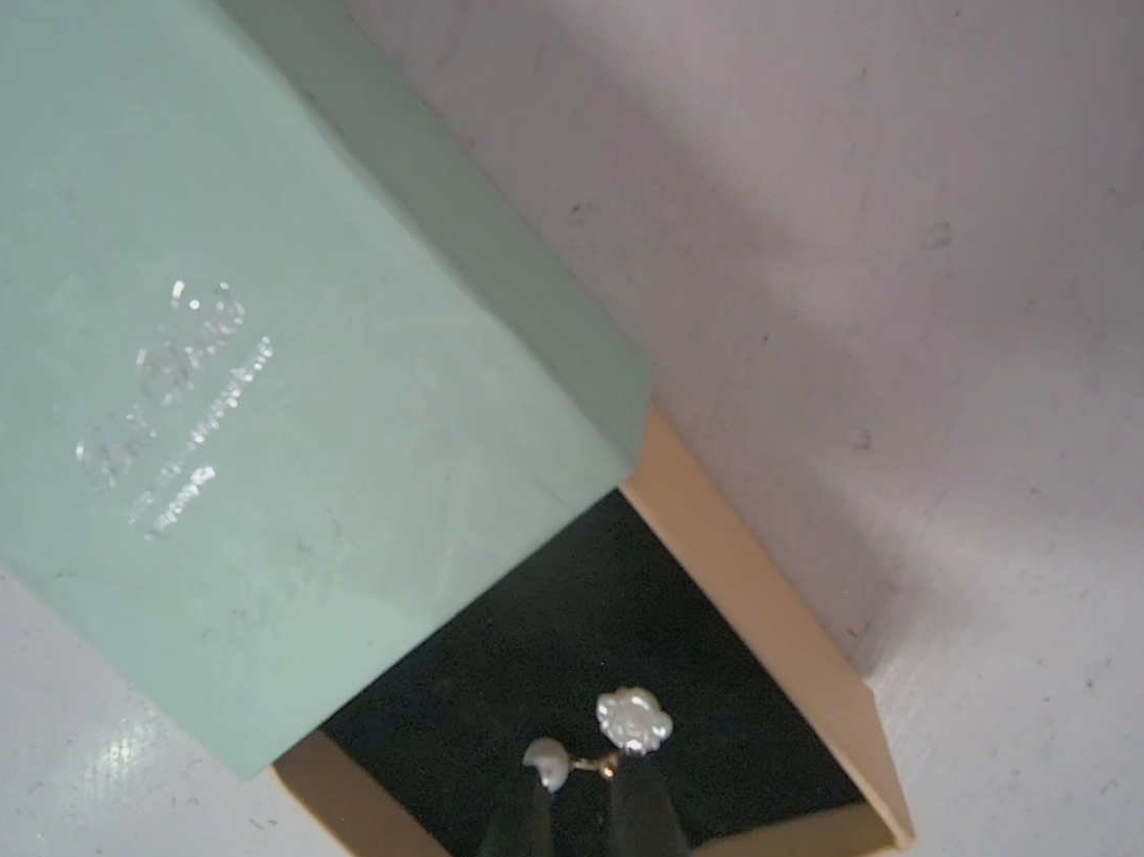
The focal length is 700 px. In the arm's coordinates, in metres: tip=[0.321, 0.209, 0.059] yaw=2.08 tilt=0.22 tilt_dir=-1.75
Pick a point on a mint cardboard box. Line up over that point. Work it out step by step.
Mint cardboard box: at (190, 292)
Spot straight below the gripper: (568, 620)
Error right in the picture ~ -0.048 m
Error up in the picture ~ 0.060 m
Picture right, in the arm's axes = (cos(yaw), sin(yaw)) = (cos(2.08), sin(2.08)) = (-0.487, 0.873)
Picture up, in the arm's axes = (-sin(yaw), cos(yaw)) = (-0.873, -0.487)
Move = error right * picture right + error up * picture up = -0.048 * (-0.487, 0.873) + 0.060 * (-0.873, -0.487) = (-0.029, -0.071) m
New position = tip + move = (0.321, 0.209) + (-0.029, -0.071) = (0.292, 0.138) m
Length of the move = sqrt((-0.029)**2 + (-0.071)**2) = 0.077 m
Already lined up (within 0.02 m)? 0.077 >= 0.02, so no
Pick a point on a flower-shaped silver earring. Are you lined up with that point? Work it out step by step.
Flower-shaped silver earring: at (632, 718)
Spot straight below the gripper: (568, 620)
Error right in the picture ~ 0.013 m
Error up in the picture ~ -0.018 m
Picture right, in the arm's axes = (cos(yaw), sin(yaw)) = (cos(2.08), sin(2.08)) = (-0.487, 0.873)
Picture up, in the arm's axes = (-sin(yaw), cos(yaw)) = (-0.873, -0.487)
Move = error right * picture right + error up * picture up = 0.013 * (-0.487, 0.873) + (-0.018) * (-0.873, -0.487) = (0.009, 0.020) m
New position = tip + move = (0.321, 0.209) + (0.009, 0.020) = (0.330, 0.229) m
Length of the move = sqrt(0.009**2 + 0.020**2) = 0.022 m
Lined up (within 0.02 m)? 0.022 >= 0.02, so no
